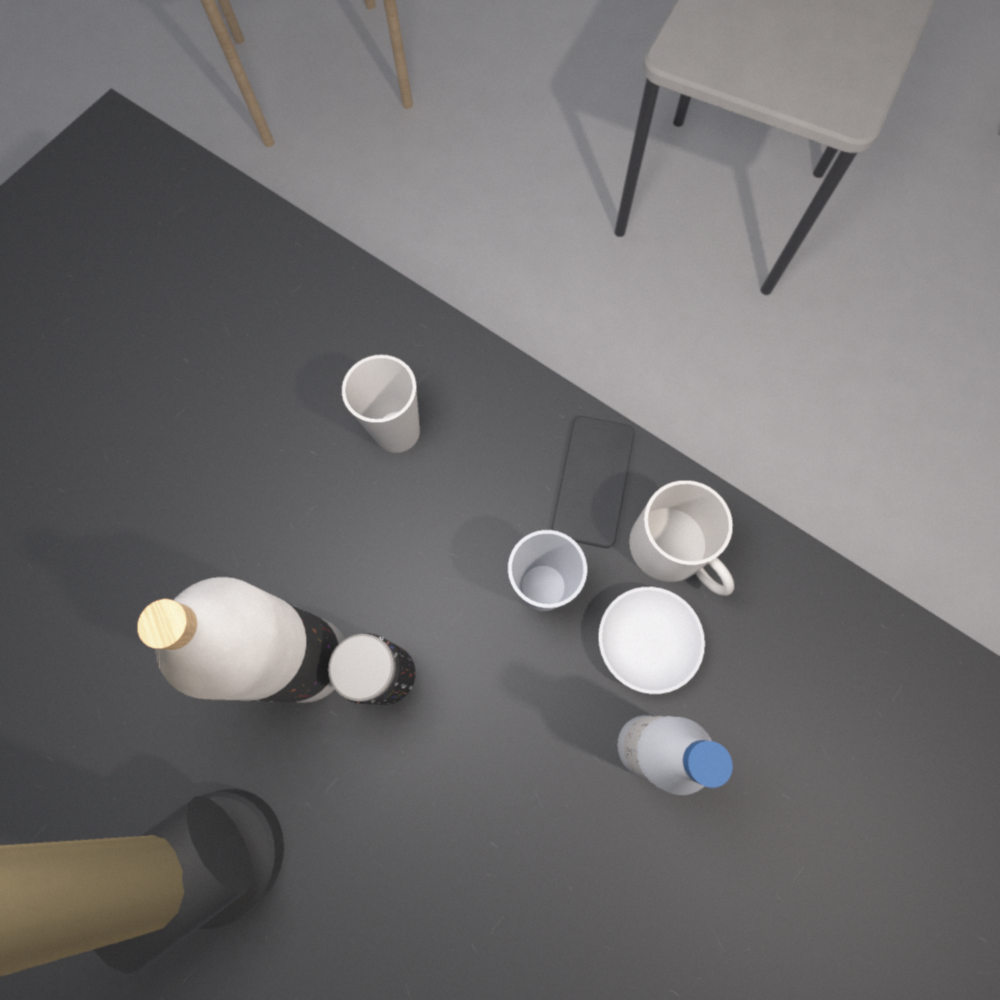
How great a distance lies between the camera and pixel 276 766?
0.688 metres

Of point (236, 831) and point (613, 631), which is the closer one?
point (236, 831)

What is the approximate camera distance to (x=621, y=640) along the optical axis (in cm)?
71.4

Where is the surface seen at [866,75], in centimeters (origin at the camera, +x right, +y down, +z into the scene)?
(65.9, -76.4, 121.9)

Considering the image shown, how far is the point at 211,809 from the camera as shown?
584mm

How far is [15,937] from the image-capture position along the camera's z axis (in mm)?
365

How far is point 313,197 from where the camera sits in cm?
172.7

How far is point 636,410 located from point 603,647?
0.939 m

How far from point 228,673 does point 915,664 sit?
0.666m

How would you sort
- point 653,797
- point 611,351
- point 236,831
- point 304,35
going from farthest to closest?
point 304,35, point 611,351, point 653,797, point 236,831

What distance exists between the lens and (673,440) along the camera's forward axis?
151.1cm

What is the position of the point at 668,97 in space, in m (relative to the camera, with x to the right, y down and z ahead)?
(0.448, -1.069, 1.800)

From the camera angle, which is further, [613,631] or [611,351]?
[611,351]

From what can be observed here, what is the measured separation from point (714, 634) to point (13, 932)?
2.001 ft

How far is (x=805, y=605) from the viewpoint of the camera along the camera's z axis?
72.5 cm

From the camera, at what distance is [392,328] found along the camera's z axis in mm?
835

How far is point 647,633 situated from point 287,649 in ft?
1.226
